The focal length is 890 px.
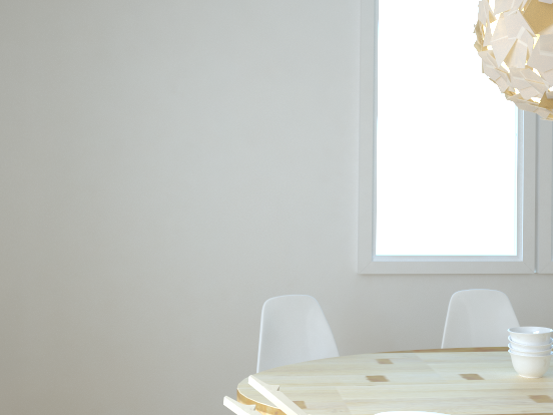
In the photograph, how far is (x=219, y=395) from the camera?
4.53m

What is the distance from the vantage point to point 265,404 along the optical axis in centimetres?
266

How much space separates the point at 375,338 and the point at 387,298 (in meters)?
0.21

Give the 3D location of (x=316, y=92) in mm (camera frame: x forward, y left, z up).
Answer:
(4508, -203, 587)

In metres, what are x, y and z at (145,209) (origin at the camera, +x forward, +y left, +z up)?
(4.46, 0.65, -0.01)

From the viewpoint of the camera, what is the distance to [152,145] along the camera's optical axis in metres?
4.45

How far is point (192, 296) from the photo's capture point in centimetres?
450

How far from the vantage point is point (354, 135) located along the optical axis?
14.9 feet

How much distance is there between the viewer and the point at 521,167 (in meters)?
4.58

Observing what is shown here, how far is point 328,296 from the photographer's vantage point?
456 centimetres

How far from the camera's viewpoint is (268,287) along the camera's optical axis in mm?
4529

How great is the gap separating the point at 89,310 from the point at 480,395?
2305 millimetres

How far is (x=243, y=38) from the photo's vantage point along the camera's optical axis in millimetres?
4471

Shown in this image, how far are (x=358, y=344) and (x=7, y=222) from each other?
6.08ft

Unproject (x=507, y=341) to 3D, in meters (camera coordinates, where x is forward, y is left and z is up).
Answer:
(3.90, -1.02, -0.59)

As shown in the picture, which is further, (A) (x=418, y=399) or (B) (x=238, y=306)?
(B) (x=238, y=306)

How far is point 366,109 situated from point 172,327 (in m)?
1.46

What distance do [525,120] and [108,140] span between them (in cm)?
214

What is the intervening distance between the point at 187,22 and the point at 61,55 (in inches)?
25.3

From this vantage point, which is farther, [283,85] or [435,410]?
[283,85]
